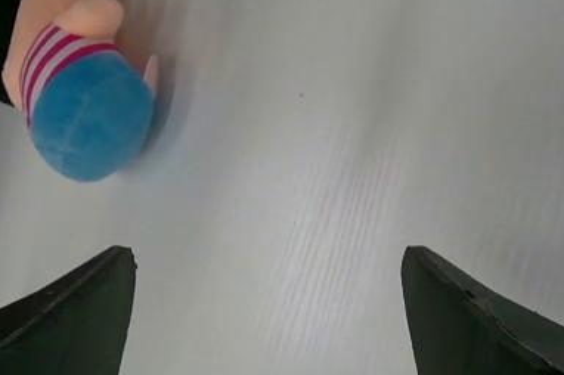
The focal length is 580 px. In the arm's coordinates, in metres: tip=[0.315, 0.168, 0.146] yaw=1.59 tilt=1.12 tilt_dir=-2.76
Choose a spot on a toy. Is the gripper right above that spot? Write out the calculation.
Toy: pixel (27, 27)
Where the gripper would land: (448, 257)
Gap right in the picture ≈ -0.222 m
Gap up in the picture ≈ 0.131 m
Picture right, in the arm's axes = (cos(yaw), sin(yaw)) = (cos(1.59), sin(1.59)) = (-0.019, 1.000)
Picture up, in the arm's axes = (-sin(yaw), cos(yaw)) = (-1.000, -0.019)
Move = gap right × picture right + gap up × picture up = -0.222 × (-0.019, 1.000) + 0.131 × (-1.000, -0.019) = (-0.127, -0.224) m
Target = tip + move = (0.315, 0.168) + (-0.127, -0.224) = (0.188, -0.056) m
Distance to move = √((-0.127)² + (-0.224)²) = 0.257 m
Lined up (within 0.02 m)? 0.257 ≥ 0.02, so no
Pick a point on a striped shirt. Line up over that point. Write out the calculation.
Striped shirt: pixel (56, 49)
Where the gripper would land: (448, 257)
Gap right in the picture ≈ -0.197 m
Gap up in the picture ≈ 0.114 m
Picture right, in the arm's axes = (cos(yaw), sin(yaw)) = (cos(1.59), sin(1.59)) = (-0.019, 1.000)
Picture up, in the arm's axes = (-sin(yaw), cos(yaw)) = (-1.000, -0.019)
Move = gap right × picture right + gap up × picture up = -0.197 × (-0.019, 1.000) + 0.114 × (-1.000, -0.019) = (-0.110, -0.199) m
Target = tip + move = (0.315, 0.168) + (-0.110, -0.199) = (0.205, -0.031) m
Distance to move = √((-0.110)² + (-0.199)²) = 0.227 m
Lined up to begin with (within 0.02 m)? 0.227 ≥ 0.02, so no
